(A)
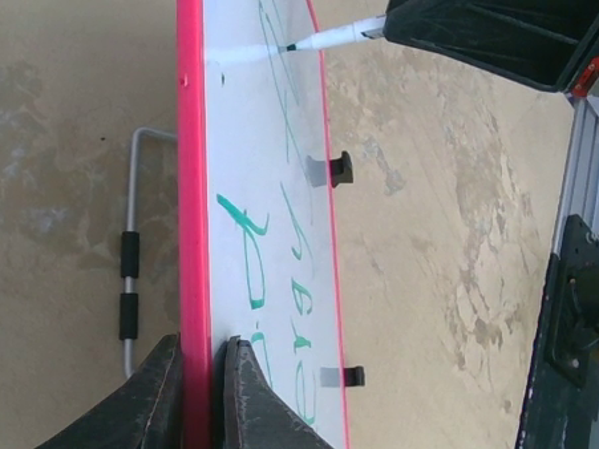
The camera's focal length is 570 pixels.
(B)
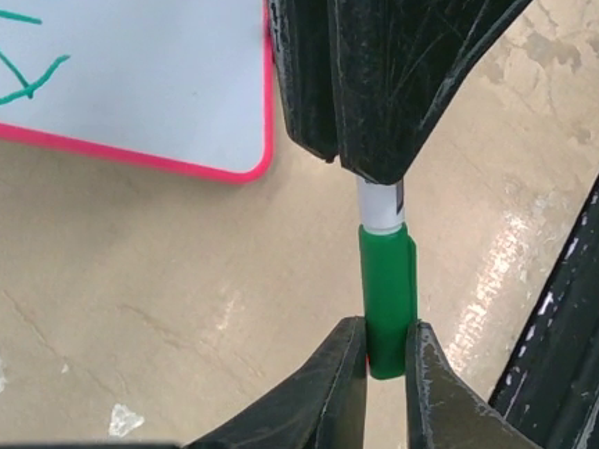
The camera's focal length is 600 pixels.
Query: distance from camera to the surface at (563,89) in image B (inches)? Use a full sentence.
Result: From where the picture was taken, the surface at (563,89) in image B is about 16.6 inches away.
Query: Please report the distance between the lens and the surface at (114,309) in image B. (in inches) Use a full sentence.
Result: The z-distance from the camera to the surface at (114,309) in image B is 14.0 inches.
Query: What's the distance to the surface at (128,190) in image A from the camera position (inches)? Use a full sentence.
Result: The surface at (128,190) in image A is at a depth of 13.0 inches.
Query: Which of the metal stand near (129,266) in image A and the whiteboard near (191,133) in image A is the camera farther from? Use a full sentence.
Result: Of the metal stand near (129,266) in image A and the whiteboard near (191,133) in image A, the one farther from the camera is the metal stand.
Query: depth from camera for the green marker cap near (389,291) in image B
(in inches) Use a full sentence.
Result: The distance from the camera to the green marker cap near (389,291) in image B is 5.3 inches.
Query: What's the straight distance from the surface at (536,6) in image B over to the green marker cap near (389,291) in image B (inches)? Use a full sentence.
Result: The actual distance between the surface at (536,6) in image B and the green marker cap near (389,291) in image B is close to 15.3 inches.
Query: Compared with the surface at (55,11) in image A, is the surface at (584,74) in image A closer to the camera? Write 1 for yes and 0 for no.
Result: 1
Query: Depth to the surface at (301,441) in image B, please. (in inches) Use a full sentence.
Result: The surface at (301,441) in image B has a depth from the camera of 3.0 inches.
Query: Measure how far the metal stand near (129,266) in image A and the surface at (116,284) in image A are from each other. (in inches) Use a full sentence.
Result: The segment joining the metal stand near (129,266) in image A and the surface at (116,284) in image A has a length of 0.5 inches.
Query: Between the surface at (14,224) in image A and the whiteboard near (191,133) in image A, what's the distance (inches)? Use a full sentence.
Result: Measured point to point, the surface at (14,224) in image A and the whiteboard near (191,133) in image A are 7.4 inches apart.
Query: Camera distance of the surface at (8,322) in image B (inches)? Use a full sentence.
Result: From the lens, the surface at (8,322) in image B is about 13.8 inches away.
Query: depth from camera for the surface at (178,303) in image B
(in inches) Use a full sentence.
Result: The range from the camera to the surface at (178,303) in image B is 14.2 inches.
